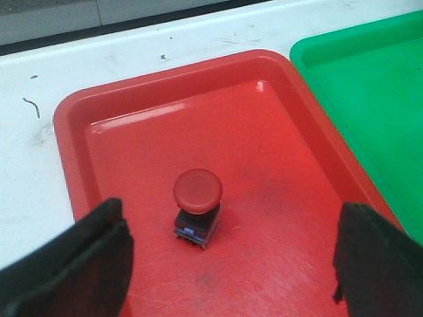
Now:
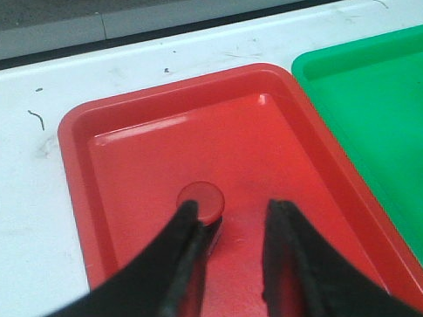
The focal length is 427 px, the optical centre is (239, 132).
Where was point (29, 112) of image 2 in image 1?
[24, 99]
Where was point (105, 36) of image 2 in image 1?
[100, 22]
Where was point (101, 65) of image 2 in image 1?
[97, 51]
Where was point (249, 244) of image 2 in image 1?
[247, 231]
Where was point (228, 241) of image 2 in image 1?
[226, 228]
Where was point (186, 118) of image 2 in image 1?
[183, 105]
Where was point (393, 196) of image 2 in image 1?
[392, 183]
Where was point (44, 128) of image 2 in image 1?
[39, 116]
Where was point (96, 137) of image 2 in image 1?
[92, 125]
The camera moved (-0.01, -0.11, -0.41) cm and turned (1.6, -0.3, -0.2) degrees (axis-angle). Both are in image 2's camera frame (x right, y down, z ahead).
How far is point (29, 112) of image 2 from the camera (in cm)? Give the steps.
Same point in image 1: (24, 99)
Lens distortion: small
With the camera's turn undone = (24, 99) rotated by (-1.6, 0.3, 0.2) degrees = (27, 110)
Parallax in x = 27 − 29 = -2 px, too small to triangulate
Depth by eye ≈ 47.4 cm
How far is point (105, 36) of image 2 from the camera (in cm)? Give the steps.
Same point in image 1: (100, 22)
Lens distortion: small
With the camera's turn undone = (100, 22) rotated by (-1.6, 0.3, 0.2) degrees = (104, 34)
Parallax in y = 34 − 36 = -2 px, too small to triangulate
Depth by eye ≈ 54.1 cm
